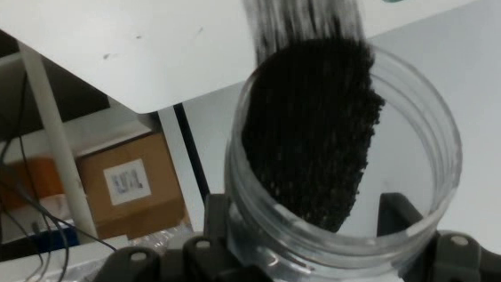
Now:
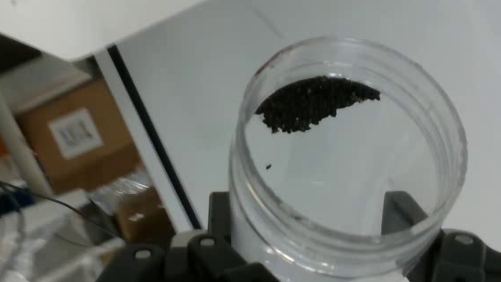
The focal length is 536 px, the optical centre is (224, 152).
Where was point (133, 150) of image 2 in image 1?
[181, 204]
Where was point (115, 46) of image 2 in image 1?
[181, 104]
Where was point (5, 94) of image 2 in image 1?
[70, 137]
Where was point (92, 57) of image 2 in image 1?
[156, 114]
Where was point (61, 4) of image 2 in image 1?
[145, 63]
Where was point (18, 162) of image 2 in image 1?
[71, 202]
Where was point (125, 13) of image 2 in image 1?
[199, 77]
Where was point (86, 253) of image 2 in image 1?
out of view
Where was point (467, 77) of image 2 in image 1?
out of view
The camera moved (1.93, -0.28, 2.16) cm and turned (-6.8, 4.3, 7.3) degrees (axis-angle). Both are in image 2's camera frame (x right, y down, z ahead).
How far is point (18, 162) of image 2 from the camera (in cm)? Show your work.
Match in image 1: (71, 202)
Lens distortion: small
Corrected for the turn = (71, 202) rotated by (6.8, -4.3, -7.3) degrees = (31, 161)
Parallax in x = 31 − 18 = 13 px
Pixels from centre = 31 − 224 = -193 px
Depth = (focal length × move right − pixels from centre × move ahead) / parallax = (536 × 1.93 − (-193) × 2.16) / 13 = (1034.48 − (-416.88)) / 13 = 1451.36 / 13 = 111.6 cm
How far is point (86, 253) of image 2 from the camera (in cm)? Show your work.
Match in image 1: out of view, so can't triangulate
Depth by eye ≈ 284.5 cm
